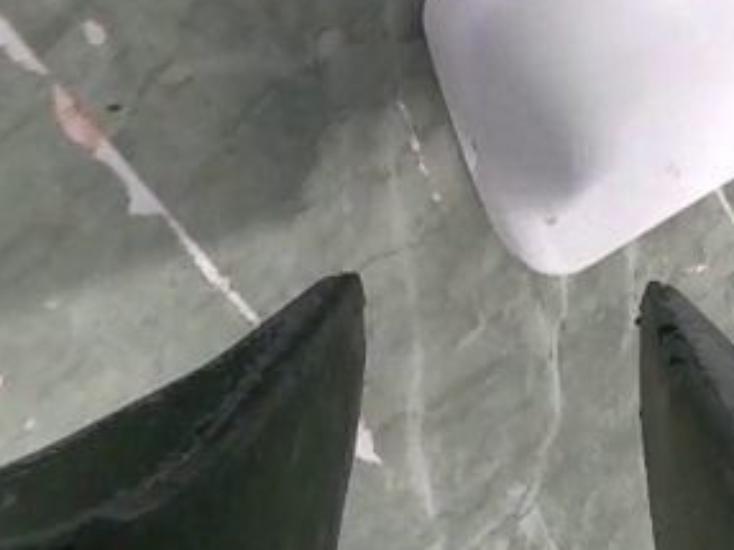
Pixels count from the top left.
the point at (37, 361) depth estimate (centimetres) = 17
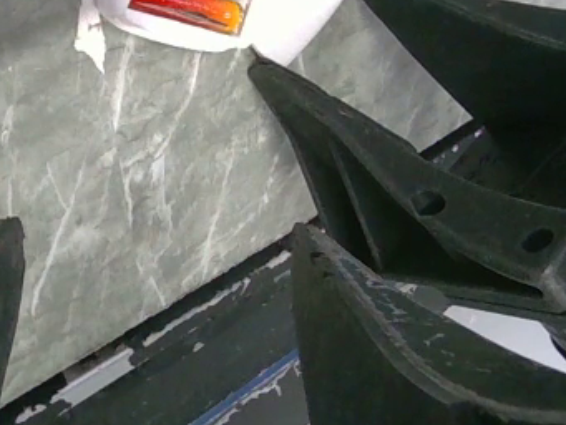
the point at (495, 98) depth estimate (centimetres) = 26
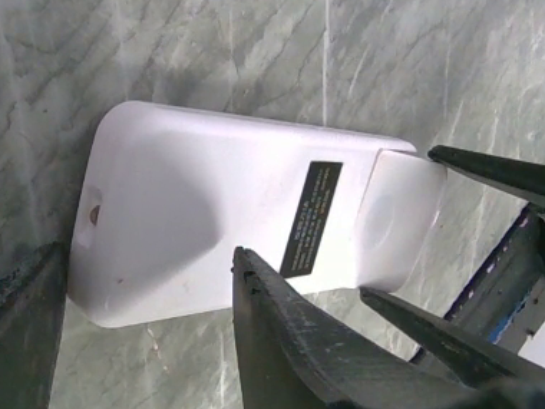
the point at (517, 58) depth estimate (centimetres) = 30
